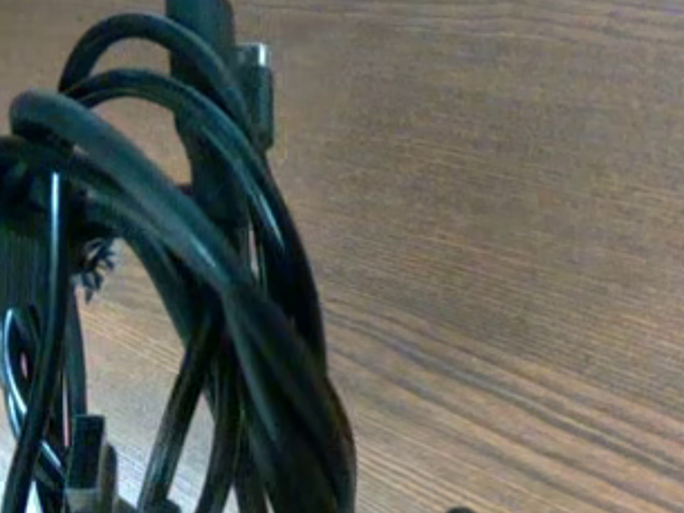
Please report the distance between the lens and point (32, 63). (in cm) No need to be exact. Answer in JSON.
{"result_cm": 49}
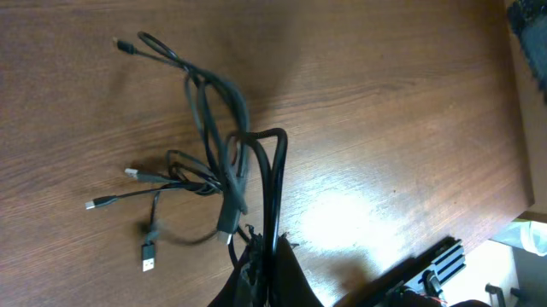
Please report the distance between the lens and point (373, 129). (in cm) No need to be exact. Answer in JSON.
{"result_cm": 47}
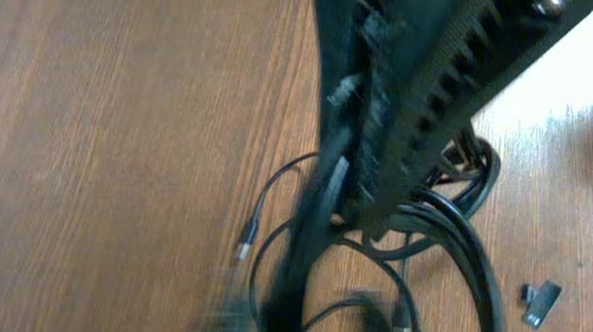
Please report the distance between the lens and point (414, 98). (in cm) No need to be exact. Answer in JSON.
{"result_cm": 8}
